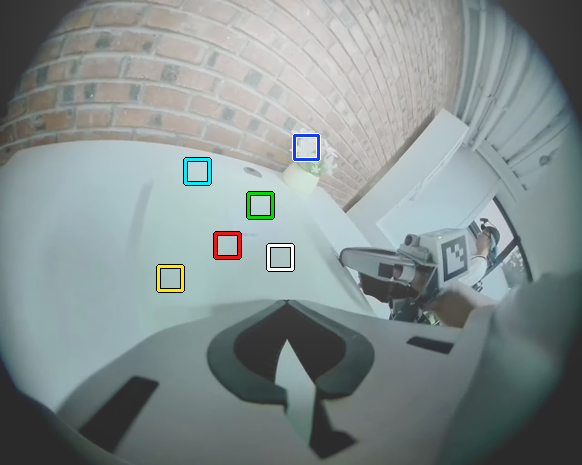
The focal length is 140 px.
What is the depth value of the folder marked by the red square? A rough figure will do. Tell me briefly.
About 0.17 metres from the camera.
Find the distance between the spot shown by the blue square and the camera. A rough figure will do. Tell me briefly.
Close to 0.35 metres.
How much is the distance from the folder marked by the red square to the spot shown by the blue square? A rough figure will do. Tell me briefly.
Looks like 0.34 metres.
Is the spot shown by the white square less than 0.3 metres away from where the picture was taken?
Yes.
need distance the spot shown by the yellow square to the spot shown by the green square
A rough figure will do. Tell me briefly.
approx 0.21 metres
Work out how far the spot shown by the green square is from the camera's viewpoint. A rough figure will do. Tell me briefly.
It's about 0.28 metres away.
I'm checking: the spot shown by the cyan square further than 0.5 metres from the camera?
No.
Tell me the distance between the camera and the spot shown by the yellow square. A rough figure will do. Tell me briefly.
Roughly 0.11 metres.
